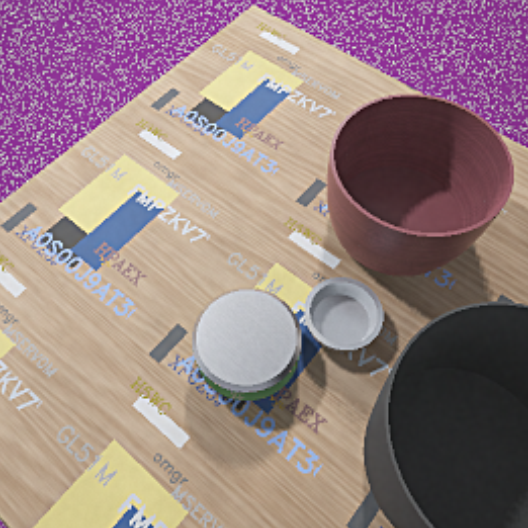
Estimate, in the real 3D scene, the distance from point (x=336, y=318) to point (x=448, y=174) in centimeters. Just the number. 18.0
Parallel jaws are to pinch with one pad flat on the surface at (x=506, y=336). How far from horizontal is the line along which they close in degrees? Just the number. 3
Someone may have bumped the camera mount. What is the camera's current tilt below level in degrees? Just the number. 62
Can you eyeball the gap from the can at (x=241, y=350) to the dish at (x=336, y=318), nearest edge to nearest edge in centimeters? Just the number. 0.7
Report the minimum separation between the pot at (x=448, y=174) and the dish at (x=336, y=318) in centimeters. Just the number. 2.0
